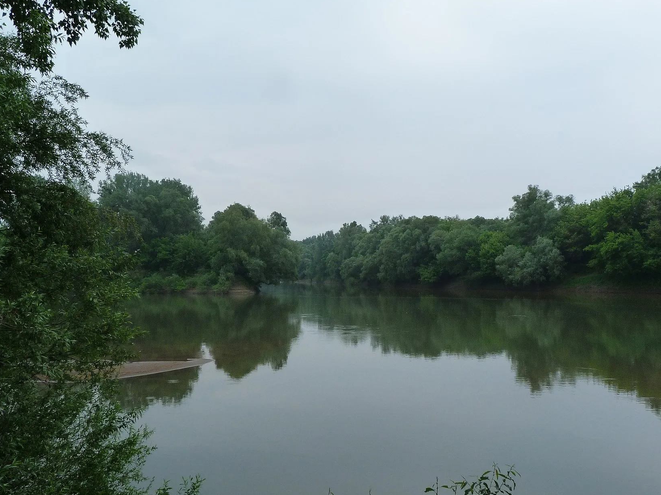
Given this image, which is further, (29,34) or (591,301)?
(591,301)

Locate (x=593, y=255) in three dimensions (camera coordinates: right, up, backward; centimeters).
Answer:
(2665, -86, -5360)

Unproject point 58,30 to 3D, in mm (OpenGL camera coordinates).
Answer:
(-3427, 2735, -6746)

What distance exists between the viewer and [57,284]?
23.8 feet

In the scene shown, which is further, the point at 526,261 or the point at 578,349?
the point at 526,261

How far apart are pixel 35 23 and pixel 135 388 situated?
10.8 meters

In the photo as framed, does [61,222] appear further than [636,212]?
No

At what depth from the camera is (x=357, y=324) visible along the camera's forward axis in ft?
105

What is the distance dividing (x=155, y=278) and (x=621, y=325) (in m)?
52.7

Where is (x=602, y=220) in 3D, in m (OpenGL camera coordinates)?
(26.27, 2.57, -51.28)

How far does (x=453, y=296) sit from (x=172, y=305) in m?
30.7

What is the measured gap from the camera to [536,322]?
100 feet

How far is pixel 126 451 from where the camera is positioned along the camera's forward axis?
21.7 feet

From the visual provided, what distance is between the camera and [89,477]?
5963 mm

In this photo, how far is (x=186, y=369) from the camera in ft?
57.9

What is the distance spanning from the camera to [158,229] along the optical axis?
7218cm

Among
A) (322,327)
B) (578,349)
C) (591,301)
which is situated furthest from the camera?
(591,301)

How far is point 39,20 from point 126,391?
1062cm

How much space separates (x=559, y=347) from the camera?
21.5 m

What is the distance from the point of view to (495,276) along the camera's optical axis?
63.2 m

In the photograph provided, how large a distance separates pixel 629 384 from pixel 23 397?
15.4 metres

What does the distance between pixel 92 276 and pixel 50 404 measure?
73.1 inches

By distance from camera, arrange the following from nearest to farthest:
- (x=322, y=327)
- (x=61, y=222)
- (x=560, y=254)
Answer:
(x=61, y=222), (x=322, y=327), (x=560, y=254)
